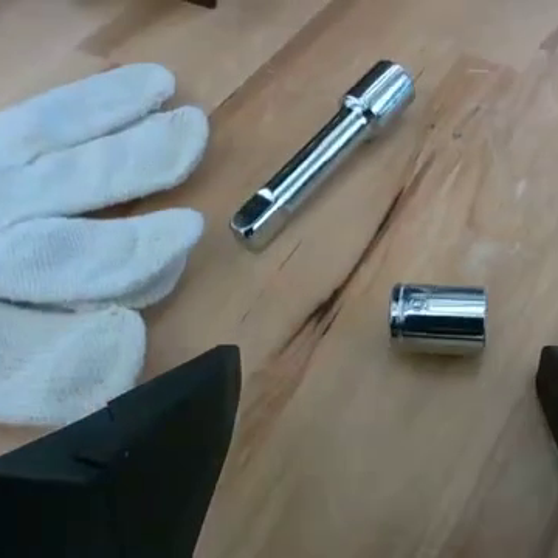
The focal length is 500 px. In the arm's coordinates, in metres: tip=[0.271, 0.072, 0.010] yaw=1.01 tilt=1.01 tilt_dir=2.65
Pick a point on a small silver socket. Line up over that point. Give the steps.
Small silver socket: pixel (440, 320)
Spot straight below the gripper: (391, 386)
Gap right in the picture ≈ 0.012 m
Gap up in the picture ≈ 0.010 m
Picture right, in the arm's axes = (cos(yaw), sin(yaw)) = (cos(1.01), sin(1.01)) = (0.532, 0.847)
Picture up, in the arm's axes = (-sin(yaw), cos(yaw)) = (-0.847, 0.532)
Move = gap right × picture right + gap up × picture up = 0.012 × (0.532, 0.847) + 0.010 × (-0.847, 0.532) = (-0.002, 0.015) m
New position = tip + move = (0.271, 0.072) + (-0.002, 0.015) = (0.269, 0.087) m
Distance to move = √((-0.002)² + 0.015²) = 0.015 m
Lined up before the move (within 0.02 m)? 0.015 < 0.02, so yes
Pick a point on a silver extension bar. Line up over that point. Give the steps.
Silver extension bar: pixel (315, 152)
Spot straight below the gripper: (391, 386)
Gap right in the picture ≈ -0.019 m
Gap up in the picture ≈ 0.067 m
Picture right, in the arm's axes = (cos(yaw), sin(yaw)) = (cos(1.01), sin(1.01)) = (0.532, 0.847)
Picture up, in the arm's axes = (-sin(yaw), cos(yaw)) = (-0.847, 0.532)
Move = gap right × picture right + gap up × picture up = -0.019 × (0.532, 0.847) + 0.067 × (-0.847, 0.532) = (-0.067, 0.020) m
New position = tip + move = (0.271, 0.072) + (-0.067, 0.020) = (0.204, 0.092) m
Distance to move = √((-0.067)² + 0.020²) = 0.070 m
Lined up before the move (within 0.02 m)? 0.070 ≥ 0.02, so no
